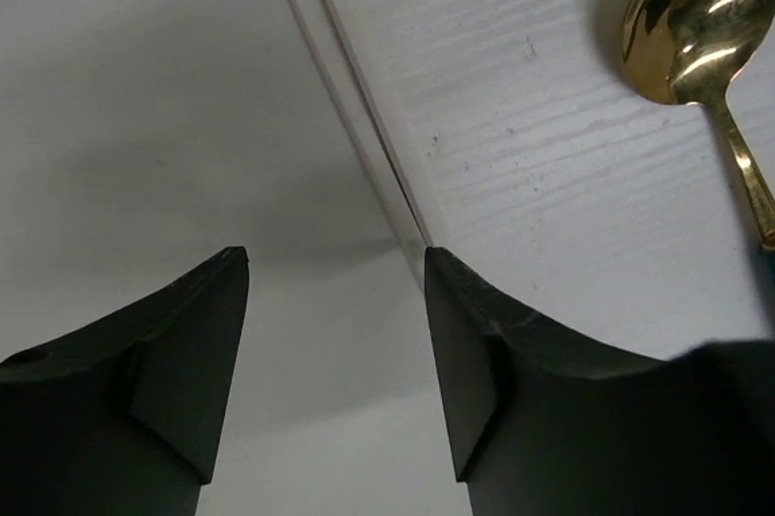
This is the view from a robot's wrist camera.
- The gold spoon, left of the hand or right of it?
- I'd say right.
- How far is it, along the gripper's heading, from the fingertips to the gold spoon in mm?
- Estimated 31 mm.
